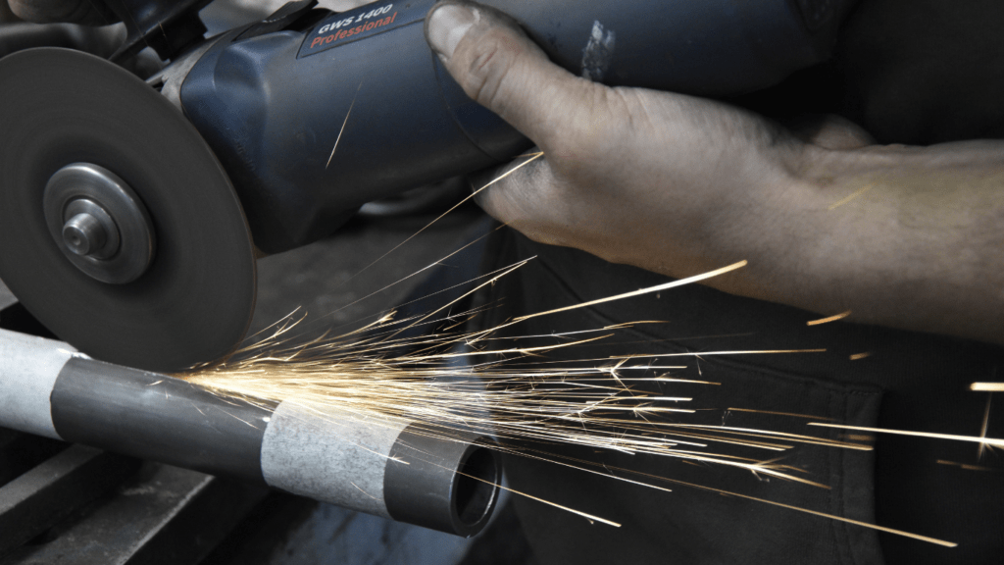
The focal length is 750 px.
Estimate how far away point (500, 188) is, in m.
0.244
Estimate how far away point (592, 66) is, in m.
0.207
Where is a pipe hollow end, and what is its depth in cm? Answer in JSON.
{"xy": [476, 487], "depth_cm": 25.8}
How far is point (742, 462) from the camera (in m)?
0.257
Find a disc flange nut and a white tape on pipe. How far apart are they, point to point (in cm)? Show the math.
Disc flange nut: pixel (98, 223), depth ≈ 24.8 cm
White tape on pipe: pixel (329, 455), depth ≈ 25.6 cm
Offset across the image ≈ 10.8 cm
Depth offset = 25.6 - 24.8 = 0.8 cm
Distance = √(offset across the image² + depth offset²) = √(10.8² + 0.8²) = 10.8 cm
